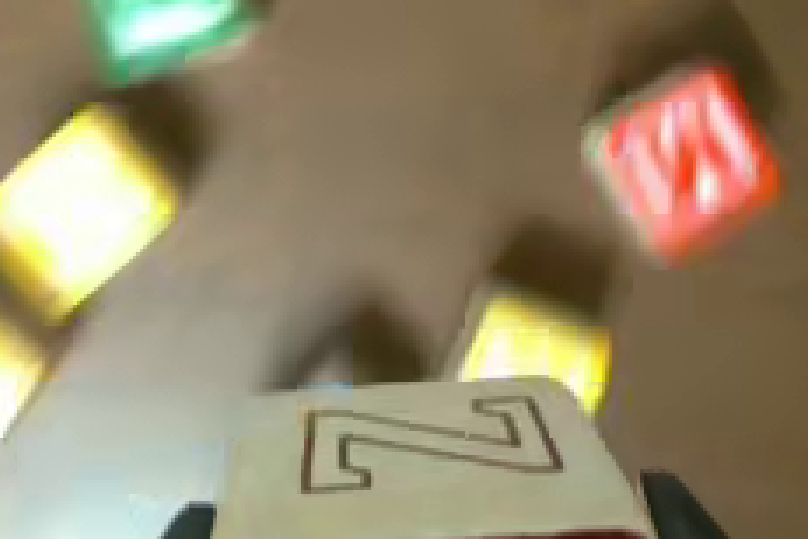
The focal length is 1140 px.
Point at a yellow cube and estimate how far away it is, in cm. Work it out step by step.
Location: (78, 208)
Edge pixels: (29, 158), (122, 267)
Size in pixels = √((122 − 29)² + (267 − 158)²) = 143 px
Physical size ≈ 3.1 cm
Distance from the camera = focal length × physical size / size in pixels = 1140 × 3.1 / 143 = 24.7 cm
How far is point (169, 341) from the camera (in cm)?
28.2
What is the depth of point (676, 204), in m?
0.25
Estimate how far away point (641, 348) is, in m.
0.28
